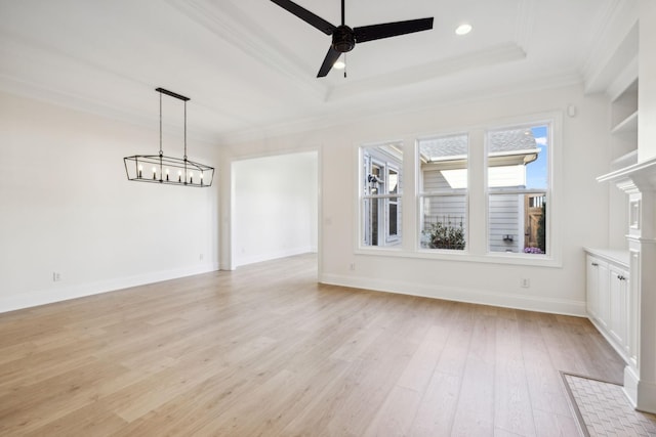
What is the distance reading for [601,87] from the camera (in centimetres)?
340

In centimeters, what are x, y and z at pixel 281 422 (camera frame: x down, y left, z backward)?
(123, 28, -180)

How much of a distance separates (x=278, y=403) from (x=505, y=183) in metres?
3.88

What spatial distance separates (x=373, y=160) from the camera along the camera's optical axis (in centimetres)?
537

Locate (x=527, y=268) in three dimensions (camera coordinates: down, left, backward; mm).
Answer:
(646, -2564, -3852)

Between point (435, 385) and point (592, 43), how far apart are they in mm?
3564

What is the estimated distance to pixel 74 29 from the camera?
2828mm

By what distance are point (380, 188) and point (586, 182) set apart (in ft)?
9.34

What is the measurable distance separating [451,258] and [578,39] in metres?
2.80

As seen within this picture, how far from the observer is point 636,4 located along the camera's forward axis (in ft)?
7.52

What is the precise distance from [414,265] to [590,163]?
248 cm

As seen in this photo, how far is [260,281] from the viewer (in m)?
5.54

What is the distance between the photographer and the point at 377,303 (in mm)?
4188

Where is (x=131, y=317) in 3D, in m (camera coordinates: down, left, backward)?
(1.21, 2.39, -3.65)

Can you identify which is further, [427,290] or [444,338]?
[427,290]

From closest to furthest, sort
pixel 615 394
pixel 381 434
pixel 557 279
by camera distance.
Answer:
pixel 381 434, pixel 615 394, pixel 557 279

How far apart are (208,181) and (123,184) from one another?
1.80m

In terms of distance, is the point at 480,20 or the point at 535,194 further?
the point at 535,194

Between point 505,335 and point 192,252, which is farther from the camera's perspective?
point 192,252

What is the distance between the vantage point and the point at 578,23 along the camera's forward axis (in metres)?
2.75

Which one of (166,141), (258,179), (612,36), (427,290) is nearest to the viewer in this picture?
(612,36)

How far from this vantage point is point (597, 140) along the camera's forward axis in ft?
11.5

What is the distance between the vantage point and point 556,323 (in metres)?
3.36
